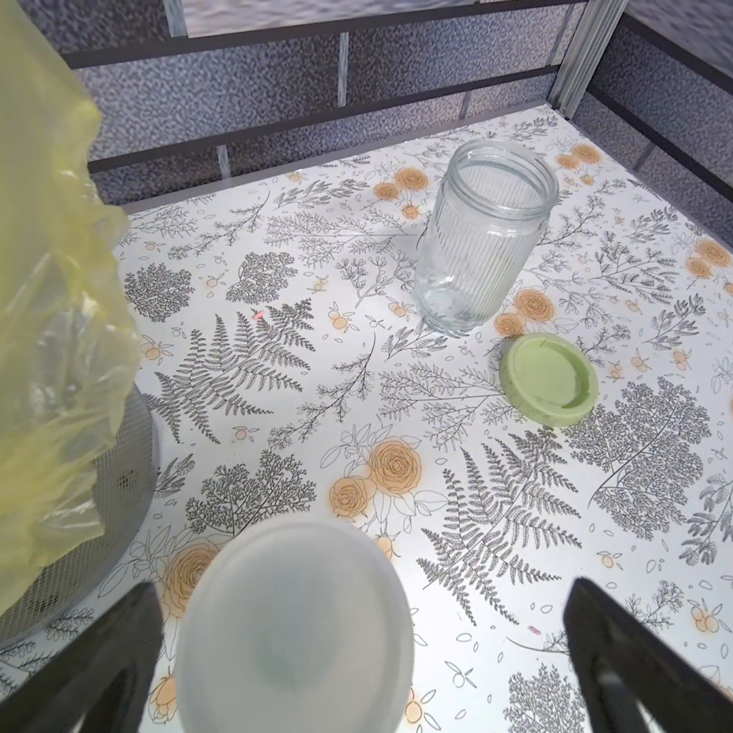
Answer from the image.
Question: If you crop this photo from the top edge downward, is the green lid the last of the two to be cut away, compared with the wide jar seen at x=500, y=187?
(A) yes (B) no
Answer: A

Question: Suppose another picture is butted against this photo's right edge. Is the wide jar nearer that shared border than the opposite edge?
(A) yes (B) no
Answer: A

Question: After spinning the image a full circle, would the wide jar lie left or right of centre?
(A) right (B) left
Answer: A

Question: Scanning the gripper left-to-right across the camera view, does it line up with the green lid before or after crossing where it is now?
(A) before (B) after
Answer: B

